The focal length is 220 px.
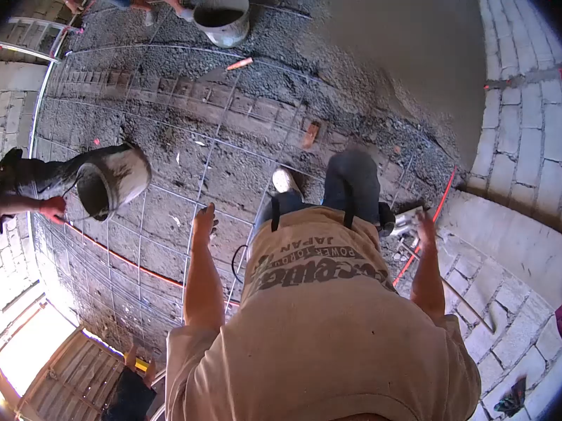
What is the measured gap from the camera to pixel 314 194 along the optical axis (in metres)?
1.330

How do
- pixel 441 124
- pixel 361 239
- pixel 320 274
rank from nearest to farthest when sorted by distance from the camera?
pixel 320 274, pixel 361 239, pixel 441 124

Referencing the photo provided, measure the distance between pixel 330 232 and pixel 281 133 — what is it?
0.947 meters

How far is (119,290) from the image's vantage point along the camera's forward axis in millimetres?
1531

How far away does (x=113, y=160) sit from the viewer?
763 mm

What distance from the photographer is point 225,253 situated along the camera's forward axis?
1.434 metres

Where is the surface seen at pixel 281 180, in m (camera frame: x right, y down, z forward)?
(0.003, -0.176, 1.251)

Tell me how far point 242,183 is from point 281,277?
1085mm

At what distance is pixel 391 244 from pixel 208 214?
1317 mm

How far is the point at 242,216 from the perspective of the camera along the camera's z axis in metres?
1.379

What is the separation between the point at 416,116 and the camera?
3.571ft

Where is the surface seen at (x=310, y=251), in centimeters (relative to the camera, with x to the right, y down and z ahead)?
(4.7, 6.6, 34.5)

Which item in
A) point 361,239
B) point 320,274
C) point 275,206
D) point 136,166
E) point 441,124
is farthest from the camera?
point 441,124

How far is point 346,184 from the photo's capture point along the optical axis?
53.1cm

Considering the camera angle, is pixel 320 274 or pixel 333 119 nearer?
pixel 320 274

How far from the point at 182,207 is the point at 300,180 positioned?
0.810 m

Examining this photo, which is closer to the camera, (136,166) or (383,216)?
(383,216)

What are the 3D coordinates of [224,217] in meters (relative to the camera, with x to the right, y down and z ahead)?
(-0.366, 0.045, 1.372)

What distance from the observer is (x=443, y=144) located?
1124 mm

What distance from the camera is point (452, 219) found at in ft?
3.809

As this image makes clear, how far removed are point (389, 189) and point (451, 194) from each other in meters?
0.510

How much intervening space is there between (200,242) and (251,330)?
373mm

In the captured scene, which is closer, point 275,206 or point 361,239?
point 361,239
